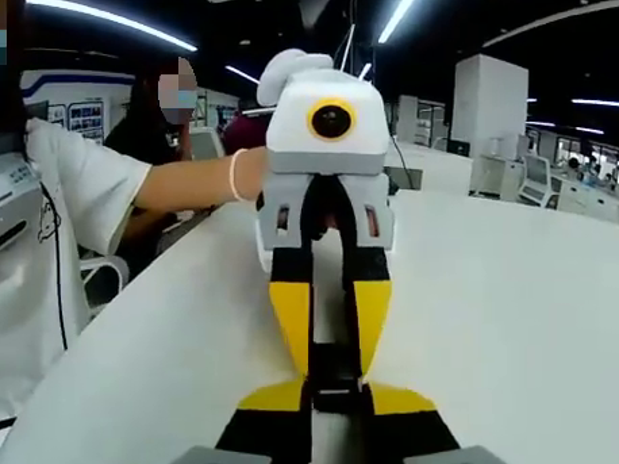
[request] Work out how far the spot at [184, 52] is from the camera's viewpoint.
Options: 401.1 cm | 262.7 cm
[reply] 401.1 cm
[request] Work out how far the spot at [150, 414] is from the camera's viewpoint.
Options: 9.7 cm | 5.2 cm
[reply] 9.7 cm
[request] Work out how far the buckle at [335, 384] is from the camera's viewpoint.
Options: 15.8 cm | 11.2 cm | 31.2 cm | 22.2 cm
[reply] 11.2 cm
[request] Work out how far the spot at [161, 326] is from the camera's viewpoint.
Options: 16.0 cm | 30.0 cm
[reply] 16.0 cm
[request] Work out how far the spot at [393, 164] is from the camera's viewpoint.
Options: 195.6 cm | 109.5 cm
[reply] 195.6 cm
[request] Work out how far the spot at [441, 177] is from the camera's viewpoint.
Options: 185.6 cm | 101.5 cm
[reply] 185.6 cm
